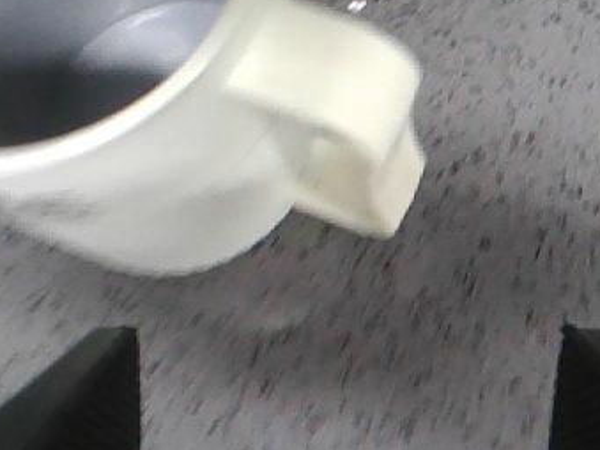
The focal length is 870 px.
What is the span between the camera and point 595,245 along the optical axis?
20.6 centimetres

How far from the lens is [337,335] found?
0.688 ft

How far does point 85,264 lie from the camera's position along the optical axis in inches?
8.90

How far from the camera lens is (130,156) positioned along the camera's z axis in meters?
0.137

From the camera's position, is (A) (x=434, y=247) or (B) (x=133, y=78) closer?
(A) (x=434, y=247)

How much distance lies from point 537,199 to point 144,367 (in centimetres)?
10.4

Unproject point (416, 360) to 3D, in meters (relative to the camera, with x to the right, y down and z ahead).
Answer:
(0.028, 0.032, 0.205)

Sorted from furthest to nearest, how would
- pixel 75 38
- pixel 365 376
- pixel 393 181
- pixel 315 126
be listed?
pixel 75 38 → pixel 365 376 → pixel 393 181 → pixel 315 126

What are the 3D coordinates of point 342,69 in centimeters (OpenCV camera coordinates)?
(0.7, -2.5, 14.0)

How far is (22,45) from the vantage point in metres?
0.212

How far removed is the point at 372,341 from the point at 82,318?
2.86 inches

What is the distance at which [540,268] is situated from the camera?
0.207 metres

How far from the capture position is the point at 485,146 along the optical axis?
0.217 meters

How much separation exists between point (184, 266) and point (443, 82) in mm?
81

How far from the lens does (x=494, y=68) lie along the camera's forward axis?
222 mm

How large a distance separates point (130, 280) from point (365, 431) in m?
0.069

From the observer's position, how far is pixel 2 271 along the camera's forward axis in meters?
0.229

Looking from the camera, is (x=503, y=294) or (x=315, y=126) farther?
(x=503, y=294)

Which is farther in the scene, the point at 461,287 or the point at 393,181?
the point at 461,287

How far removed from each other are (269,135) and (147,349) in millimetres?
74

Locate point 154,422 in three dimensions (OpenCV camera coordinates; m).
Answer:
(-0.034, 0.046, 0.211)

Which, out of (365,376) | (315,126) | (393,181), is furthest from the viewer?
(365,376)

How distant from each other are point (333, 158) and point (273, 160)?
1.23 inches
